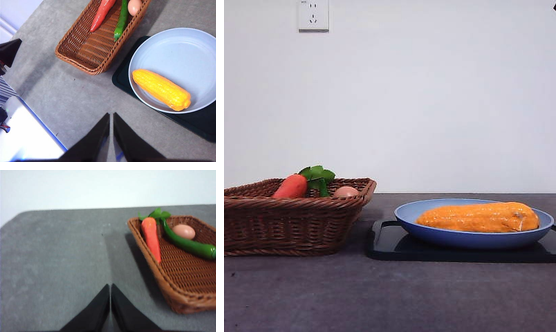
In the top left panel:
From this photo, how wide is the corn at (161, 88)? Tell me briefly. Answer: 4.4 cm or so.
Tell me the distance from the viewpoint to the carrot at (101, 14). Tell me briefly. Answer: Roughly 46.8 cm.
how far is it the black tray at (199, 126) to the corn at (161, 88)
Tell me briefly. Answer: 9.5 cm or so.
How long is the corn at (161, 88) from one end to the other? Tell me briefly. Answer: About 13.1 cm.
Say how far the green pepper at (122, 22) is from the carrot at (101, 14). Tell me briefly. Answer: 8.2 cm or so.
